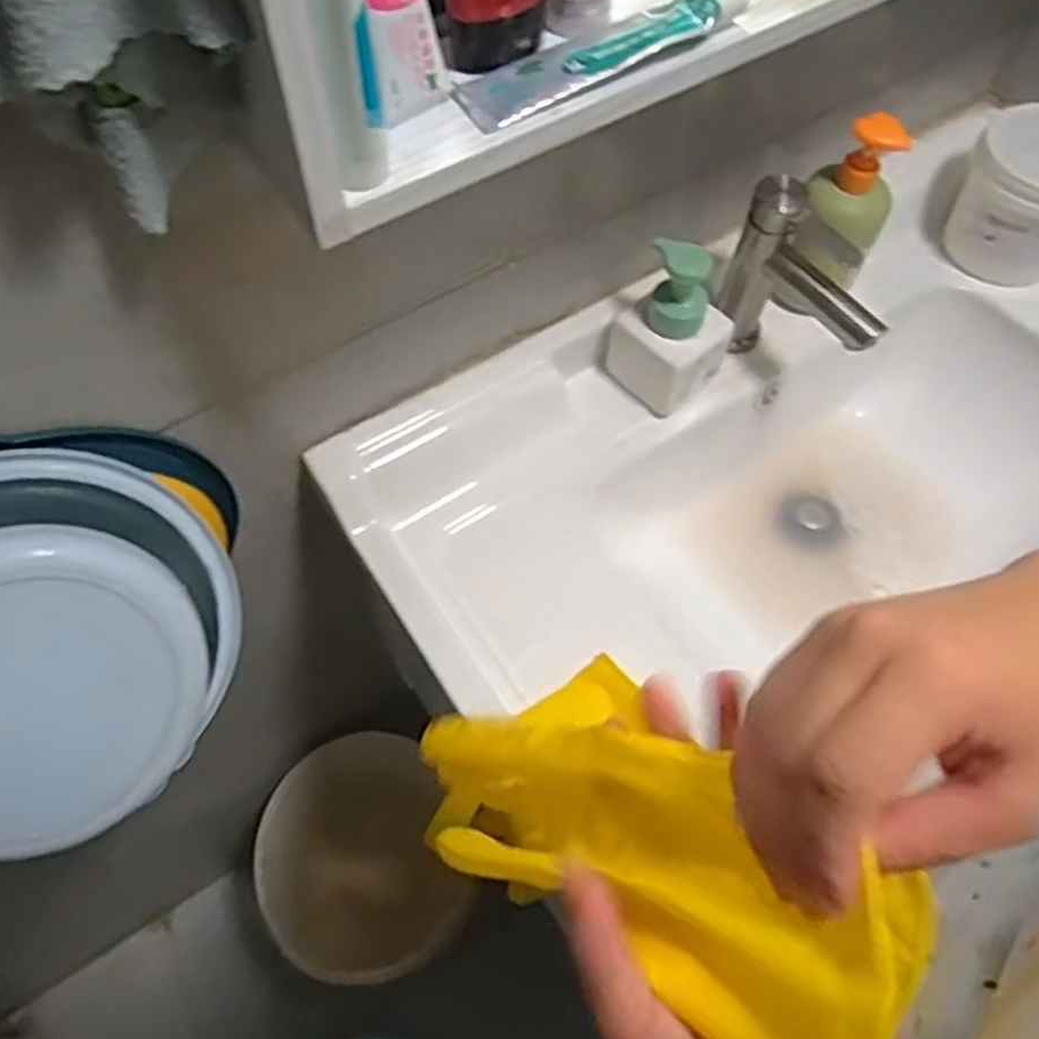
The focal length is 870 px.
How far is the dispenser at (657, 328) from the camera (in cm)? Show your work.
Edges: (712, 254), (632, 398)
Physical size ≈ 13.6 cm
Size in pixels = √((712 - 632)² + (398 - 254)²) = 165 px
Distance from the camera = focal length · physical size / size in pixels = 870 · 13.6 / 165 = 71.7 cm
